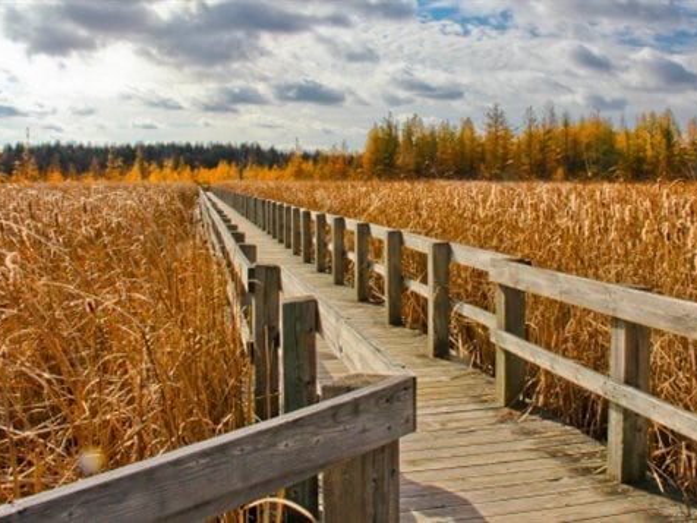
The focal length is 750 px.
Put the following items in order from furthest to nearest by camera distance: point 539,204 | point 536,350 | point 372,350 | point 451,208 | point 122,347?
point 451,208
point 539,204
point 536,350
point 122,347
point 372,350

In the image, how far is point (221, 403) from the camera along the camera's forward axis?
11.9 ft

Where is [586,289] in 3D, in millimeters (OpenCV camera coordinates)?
(1345, 157, 4172)

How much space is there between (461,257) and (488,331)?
2.32 feet

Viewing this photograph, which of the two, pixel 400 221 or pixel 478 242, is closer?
pixel 478 242

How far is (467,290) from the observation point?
23.6ft

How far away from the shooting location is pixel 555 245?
20.6 ft

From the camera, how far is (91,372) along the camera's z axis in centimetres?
318

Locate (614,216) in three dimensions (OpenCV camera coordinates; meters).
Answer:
(2.36, -0.40, 6.54)

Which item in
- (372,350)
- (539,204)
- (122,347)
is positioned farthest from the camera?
(539,204)

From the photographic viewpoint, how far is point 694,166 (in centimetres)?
652

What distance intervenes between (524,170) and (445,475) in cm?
5969

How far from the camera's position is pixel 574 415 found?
4873 mm

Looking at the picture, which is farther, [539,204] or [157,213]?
[157,213]

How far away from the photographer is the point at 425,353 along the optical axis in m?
6.53

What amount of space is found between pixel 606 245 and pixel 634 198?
7.09 feet

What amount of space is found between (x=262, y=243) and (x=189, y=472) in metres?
15.4

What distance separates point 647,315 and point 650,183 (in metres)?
7.75

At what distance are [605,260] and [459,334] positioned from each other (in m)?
1.48

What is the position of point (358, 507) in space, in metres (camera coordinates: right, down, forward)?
(0.03, 0.65, 1.98)

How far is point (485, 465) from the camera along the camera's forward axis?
4.06 m

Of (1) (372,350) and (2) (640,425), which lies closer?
(1) (372,350)

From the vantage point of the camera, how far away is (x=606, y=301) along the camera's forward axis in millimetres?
3959
